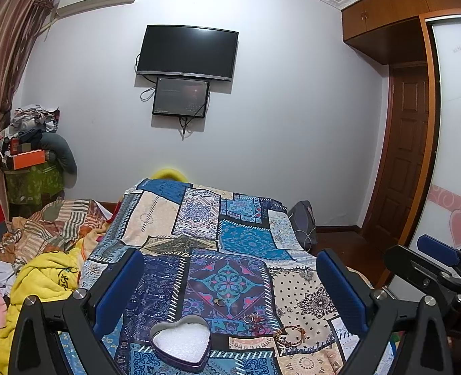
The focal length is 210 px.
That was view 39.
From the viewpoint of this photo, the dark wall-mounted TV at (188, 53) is 1.28 m away.
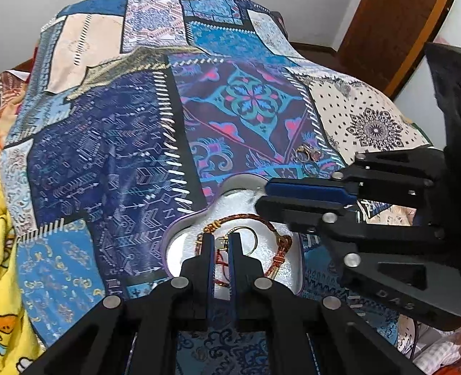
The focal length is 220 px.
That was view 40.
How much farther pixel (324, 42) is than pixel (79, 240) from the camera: 1.54 m.
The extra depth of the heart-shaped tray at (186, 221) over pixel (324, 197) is 0.03 m.
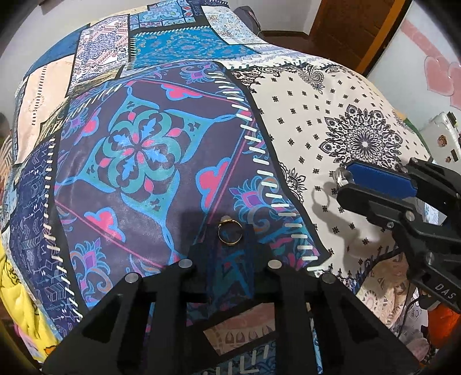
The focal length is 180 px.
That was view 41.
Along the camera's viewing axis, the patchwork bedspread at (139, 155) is 0.12 m out.
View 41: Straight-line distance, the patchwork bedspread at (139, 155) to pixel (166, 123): 0.03 m.
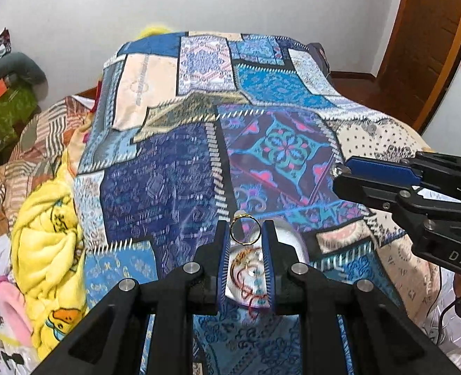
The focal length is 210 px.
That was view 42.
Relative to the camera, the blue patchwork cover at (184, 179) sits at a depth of 0.28 m.
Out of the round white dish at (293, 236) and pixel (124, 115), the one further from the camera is pixel (124, 115).
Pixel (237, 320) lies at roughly 0.19 m from the camera.
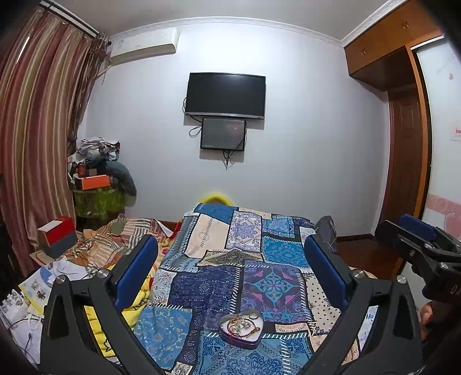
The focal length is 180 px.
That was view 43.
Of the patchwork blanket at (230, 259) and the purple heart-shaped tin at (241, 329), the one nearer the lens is the purple heart-shaped tin.
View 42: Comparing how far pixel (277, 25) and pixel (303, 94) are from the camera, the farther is pixel (277, 25).
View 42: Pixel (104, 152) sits 0.35 m from the camera.
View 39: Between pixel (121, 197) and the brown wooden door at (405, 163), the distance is 2.63 m.
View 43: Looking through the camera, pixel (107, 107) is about 1.52 m away.
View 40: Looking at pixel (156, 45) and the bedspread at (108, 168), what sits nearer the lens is the bedspread at (108, 168).
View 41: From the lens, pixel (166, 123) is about 0.13 m away.
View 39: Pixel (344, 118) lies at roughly 1.70 m from the camera.
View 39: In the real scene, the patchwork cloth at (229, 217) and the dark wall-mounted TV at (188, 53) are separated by 1.23 m, point to point.
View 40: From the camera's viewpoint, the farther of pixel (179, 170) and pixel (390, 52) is pixel (390, 52).
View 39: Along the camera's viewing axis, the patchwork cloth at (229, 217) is 0.87 m out.
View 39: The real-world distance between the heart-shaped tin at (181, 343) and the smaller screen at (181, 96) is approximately 1.46 m.
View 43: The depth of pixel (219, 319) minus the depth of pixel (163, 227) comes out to -0.79 m.
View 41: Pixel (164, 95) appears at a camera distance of 0.14 m.
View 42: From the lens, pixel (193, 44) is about 0.61 m away.
